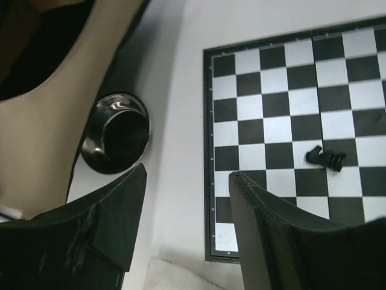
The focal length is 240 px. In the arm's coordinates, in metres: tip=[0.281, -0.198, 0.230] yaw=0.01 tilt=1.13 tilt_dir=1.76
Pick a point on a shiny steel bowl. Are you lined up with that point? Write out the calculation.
Shiny steel bowl: at (116, 133)
Going straight down, the gripper lands at: (239, 190)
Offset right in the image ≈ -0.214 m
Offset up in the image ≈ 0.103 m
Image right, in the arm's axes = (cos(yaw), sin(yaw)) = (cos(0.01), sin(0.01)) = (1.000, 0.010)
Image up, in the arm's axes = (-sin(yaw), cos(yaw)) = (-0.010, 1.000)
Move = offset right · image right + offset up · image up = -0.214 · (1.000, 0.010) + 0.103 · (-0.010, 1.000) = (-0.215, 0.101) m
Goal = tip + move = (0.281, -0.198) + (-0.215, 0.101) = (0.066, -0.097) m
Length of the move = √((-0.215)² + 0.101²) = 0.238 m
Lined up (within 0.02 m)? 0.238 ≥ 0.02, so no
